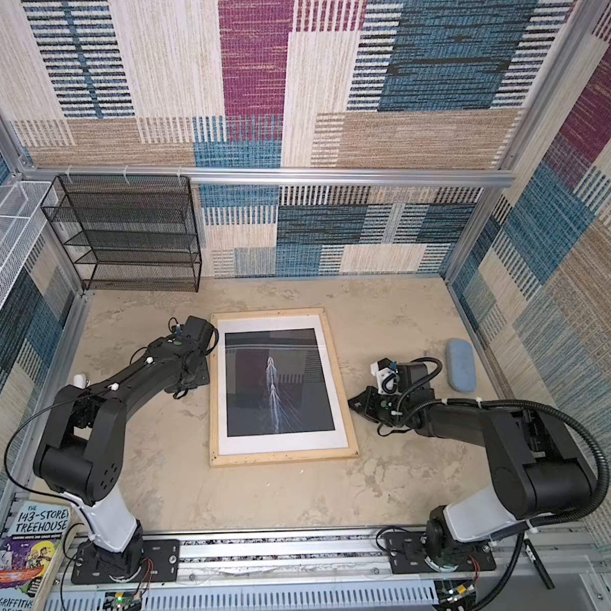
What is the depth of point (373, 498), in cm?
82.6
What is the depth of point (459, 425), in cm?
61.0
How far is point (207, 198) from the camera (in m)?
1.056
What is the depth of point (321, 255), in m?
1.222
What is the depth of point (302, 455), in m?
0.867
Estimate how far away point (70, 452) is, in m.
0.481
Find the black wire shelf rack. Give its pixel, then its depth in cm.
(120, 232), 112.8 cm
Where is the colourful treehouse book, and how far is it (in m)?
(36, 536), 0.759 m
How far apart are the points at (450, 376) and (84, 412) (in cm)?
87.8
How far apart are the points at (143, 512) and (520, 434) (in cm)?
70.5
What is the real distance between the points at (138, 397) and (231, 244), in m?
0.712
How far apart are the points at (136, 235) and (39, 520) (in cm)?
75.0
